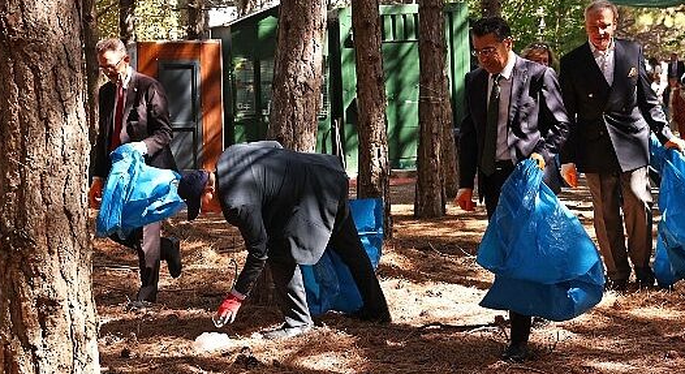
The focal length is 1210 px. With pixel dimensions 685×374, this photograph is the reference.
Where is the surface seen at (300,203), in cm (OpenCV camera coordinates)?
(-22, 9, 629)

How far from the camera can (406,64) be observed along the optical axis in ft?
63.5

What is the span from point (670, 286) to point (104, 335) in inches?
143

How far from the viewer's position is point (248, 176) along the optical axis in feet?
19.6

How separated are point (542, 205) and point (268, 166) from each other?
4.54ft

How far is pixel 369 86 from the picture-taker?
422 inches

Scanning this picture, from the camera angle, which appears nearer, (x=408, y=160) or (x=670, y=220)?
(x=670, y=220)

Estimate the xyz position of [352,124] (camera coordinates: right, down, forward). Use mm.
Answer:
(152, -973, 18866)

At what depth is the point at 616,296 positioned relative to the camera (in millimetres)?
7693

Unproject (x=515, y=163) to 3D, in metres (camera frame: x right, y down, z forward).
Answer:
(0.88, -0.12, 6.16)

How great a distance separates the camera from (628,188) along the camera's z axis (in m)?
7.80

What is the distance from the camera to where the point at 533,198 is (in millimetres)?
5888

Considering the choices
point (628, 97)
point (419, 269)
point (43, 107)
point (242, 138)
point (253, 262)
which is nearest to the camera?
point (43, 107)

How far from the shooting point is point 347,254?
267 inches

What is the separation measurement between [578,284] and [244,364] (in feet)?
5.53

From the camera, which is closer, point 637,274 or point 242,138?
point 637,274

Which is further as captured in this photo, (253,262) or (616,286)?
(616,286)

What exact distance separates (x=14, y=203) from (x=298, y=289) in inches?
107

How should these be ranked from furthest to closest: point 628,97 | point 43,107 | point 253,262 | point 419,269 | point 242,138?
1. point 242,138
2. point 419,269
3. point 628,97
4. point 253,262
5. point 43,107

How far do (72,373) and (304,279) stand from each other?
285cm

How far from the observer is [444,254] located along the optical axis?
32.7 ft

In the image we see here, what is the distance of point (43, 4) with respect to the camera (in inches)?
158

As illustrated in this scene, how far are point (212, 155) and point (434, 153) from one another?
5620 mm
